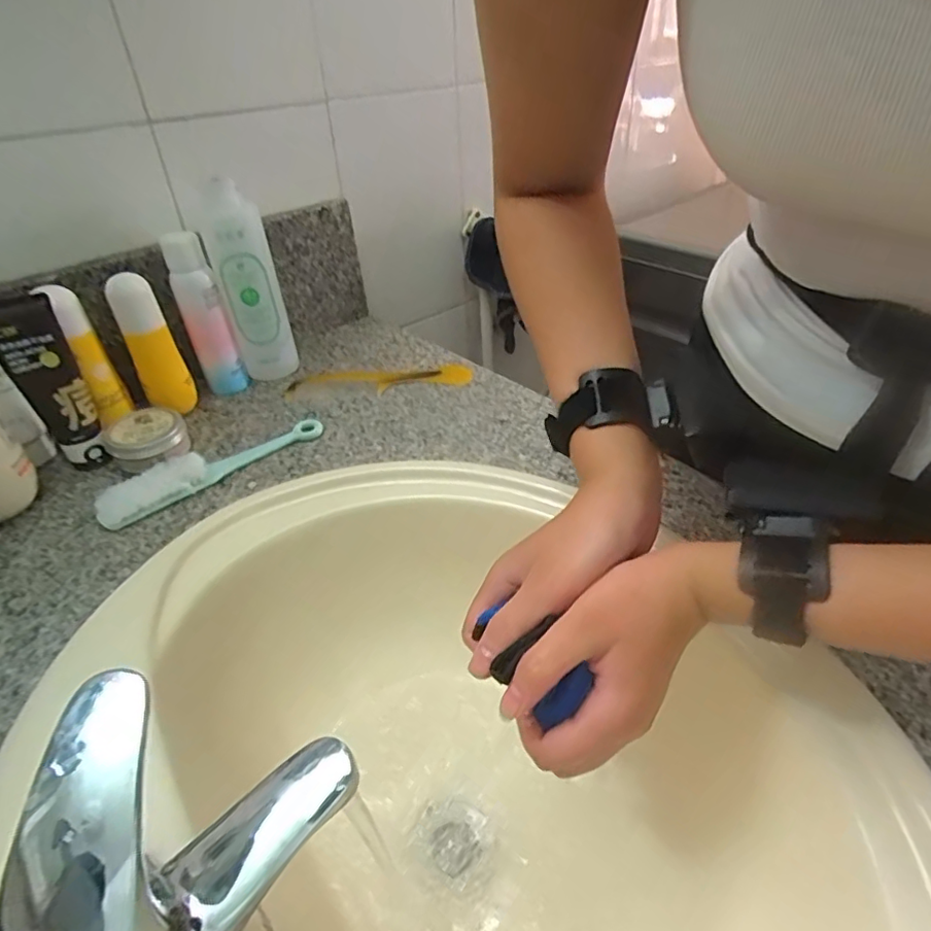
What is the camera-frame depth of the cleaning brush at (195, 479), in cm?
54.0
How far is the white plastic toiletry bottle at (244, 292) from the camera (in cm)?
63.4
